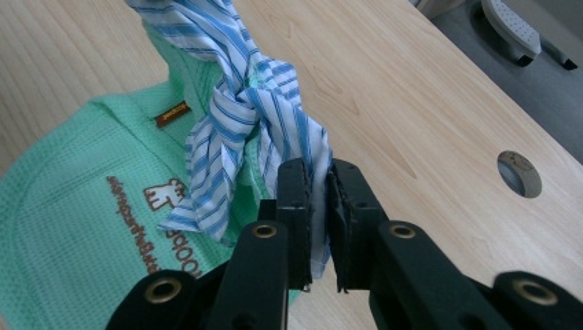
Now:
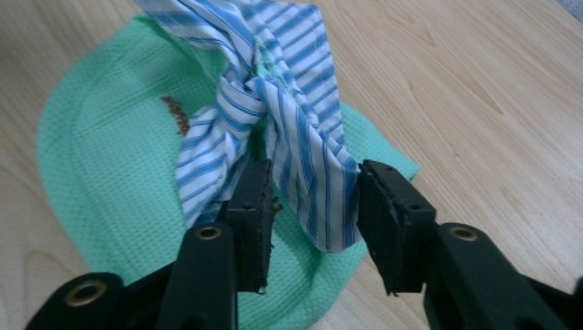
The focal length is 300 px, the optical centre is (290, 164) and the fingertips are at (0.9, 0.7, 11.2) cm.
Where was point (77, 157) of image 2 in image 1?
[20, 236]
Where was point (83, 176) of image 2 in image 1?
[23, 255]
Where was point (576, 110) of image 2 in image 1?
[484, 169]
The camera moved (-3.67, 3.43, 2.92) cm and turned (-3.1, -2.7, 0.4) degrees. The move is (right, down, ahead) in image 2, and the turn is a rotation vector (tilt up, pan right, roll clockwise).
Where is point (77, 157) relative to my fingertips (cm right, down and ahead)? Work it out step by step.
In image 1: (20, 236)
Lens distortion: small
Corrected for the turn = (20, 236) rotated by (3.1, 2.7, -0.4) degrees = (48, 218)
Disparity in y = 218 − 157 = 61 px
Pixels from centre = 218 − 164 = 54 px
Depth = (focal length × move down − pixels from centre × move ahead) / disparity = (300 × 3.43 − 54 × 2.92) / 61 = (1029 − 157.68) / 61 = 871.32 / 61 = 14.3 cm
Right of the camera ≈ -10.3 cm
Down from the camera ≈ -0.3 cm
Offset = (right, down, depth) − fingertips = (-10.3, -0.3, 14.3) − (0.9, 0.7, 11.2) = (-11.2, -1.0, 3.1) cm
Between the fingers? no
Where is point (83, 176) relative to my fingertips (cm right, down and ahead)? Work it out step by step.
In image 1: (23, 255)
Lens distortion: small
Corrected for the turn = (23, 255) rotated by (3.1, 2.7, -0.4) degrees = (51, 236)
Disparity in y = 236 − 176 = 60 px
Pixels from centre = 236 − 164 = 72 px
Depth = (focal length × move down − pixels from centre × move ahead) / disparity = (300 × 3.43 − 72 × 2.92) / 60 = (1029 − 210.24) / 60 = 818.76 / 60 = 13.6 cm
Right of the camera ≈ -9.5 cm
Down from the camera ≈ 0.6 cm
Offset = (right, down, depth) − fingertips = (-9.5, 0.6, 13.6) − (0.9, 0.7, 11.2) = (-10.4, -0.1, 2.4) cm
Between the fingers? no
